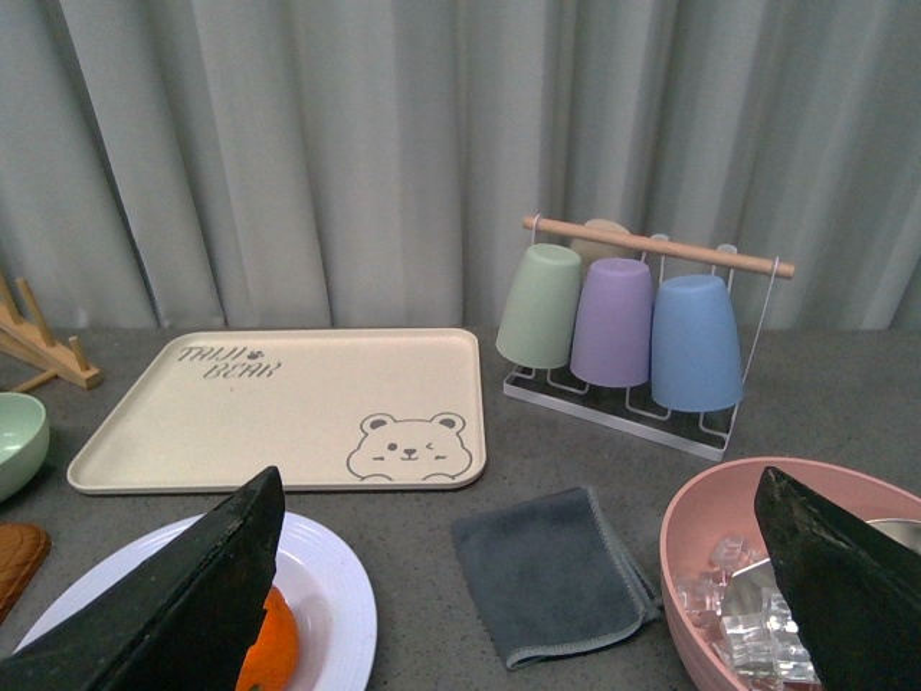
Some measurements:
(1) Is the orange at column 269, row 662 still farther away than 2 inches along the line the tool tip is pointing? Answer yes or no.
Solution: Yes.
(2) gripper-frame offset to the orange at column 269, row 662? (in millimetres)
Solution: Move the gripper 119 millimetres to the left, 250 millimetres down and 118 millimetres forward.
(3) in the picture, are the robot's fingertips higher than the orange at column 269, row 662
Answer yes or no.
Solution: Yes.
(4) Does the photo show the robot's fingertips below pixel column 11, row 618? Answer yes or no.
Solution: No.
